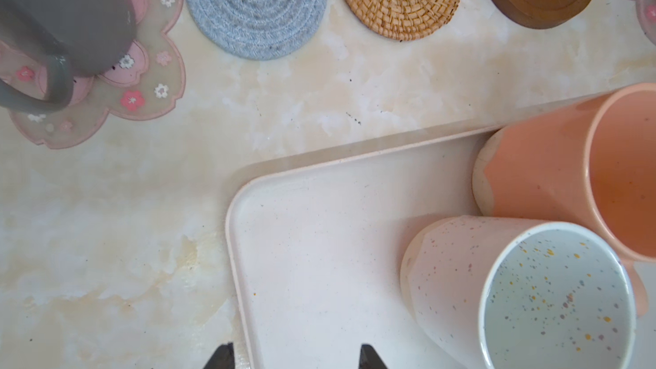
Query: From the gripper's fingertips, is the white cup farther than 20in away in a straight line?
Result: No.
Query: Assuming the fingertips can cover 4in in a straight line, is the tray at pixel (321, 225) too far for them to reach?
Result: Yes.
